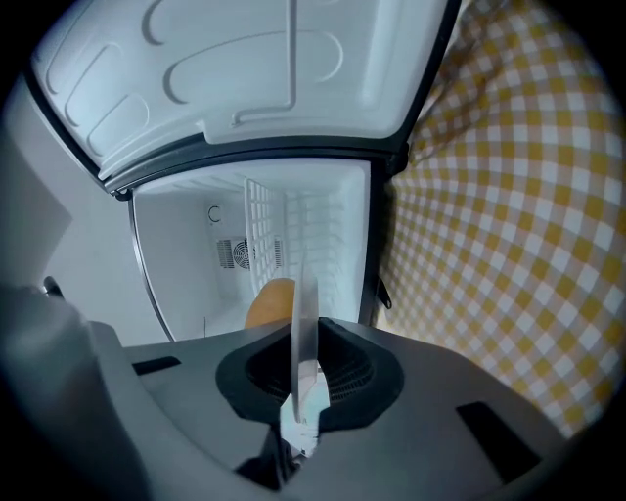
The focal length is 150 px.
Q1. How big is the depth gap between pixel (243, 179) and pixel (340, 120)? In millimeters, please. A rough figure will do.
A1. Pixel (243, 179) is farther by 141 millimetres.

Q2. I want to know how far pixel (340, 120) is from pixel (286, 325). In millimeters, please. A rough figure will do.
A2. Roughly 132 millimetres in a straight line.

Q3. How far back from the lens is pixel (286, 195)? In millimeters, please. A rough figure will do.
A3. It's roughly 378 millimetres from the lens.

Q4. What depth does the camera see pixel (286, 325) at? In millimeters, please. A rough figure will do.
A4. Close to 86 millimetres.

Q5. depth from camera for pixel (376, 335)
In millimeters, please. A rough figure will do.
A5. I'd say 70 millimetres.

